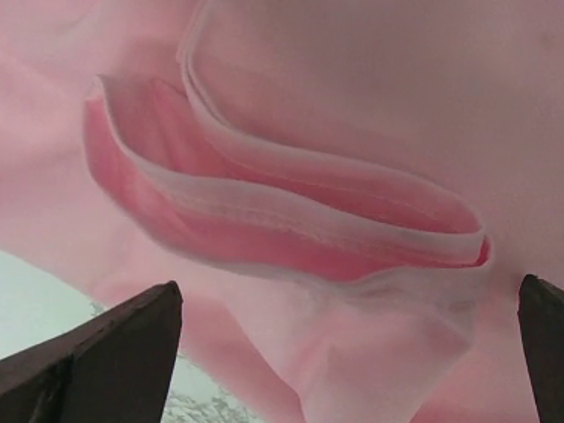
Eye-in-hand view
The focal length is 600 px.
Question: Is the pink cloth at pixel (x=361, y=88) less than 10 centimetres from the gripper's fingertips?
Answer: yes

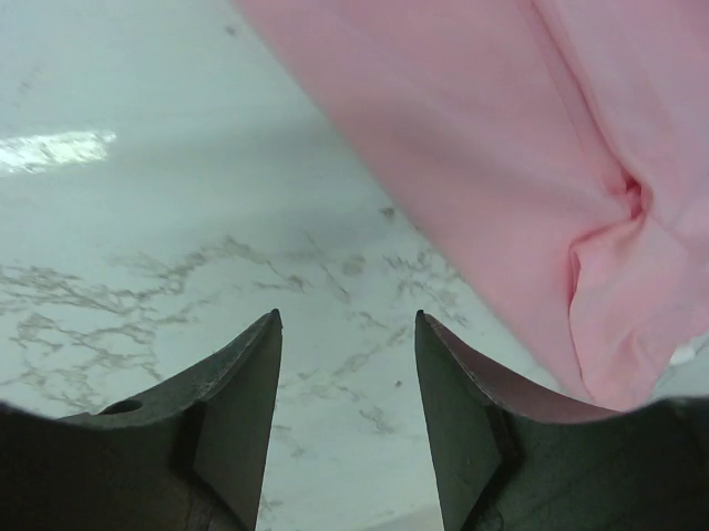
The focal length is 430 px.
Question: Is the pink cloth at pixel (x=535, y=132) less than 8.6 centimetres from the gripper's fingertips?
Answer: no

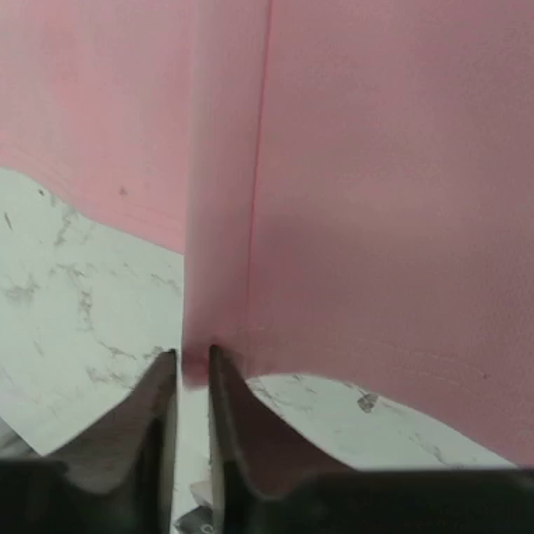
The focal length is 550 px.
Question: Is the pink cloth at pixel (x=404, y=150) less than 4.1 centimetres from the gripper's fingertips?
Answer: no

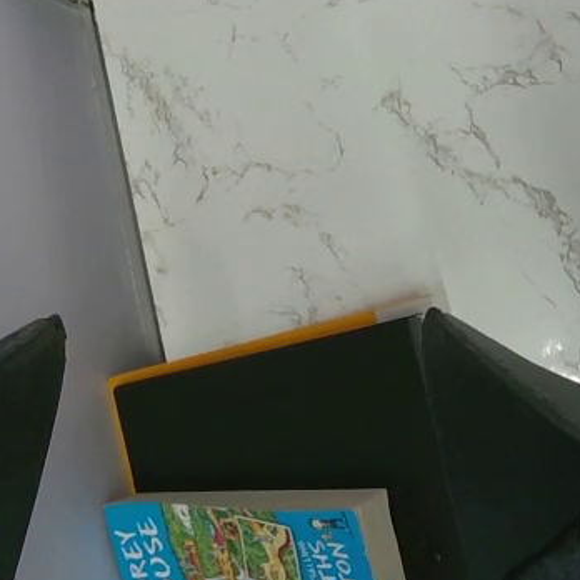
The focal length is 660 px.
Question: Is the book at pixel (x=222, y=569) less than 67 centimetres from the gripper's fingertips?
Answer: yes

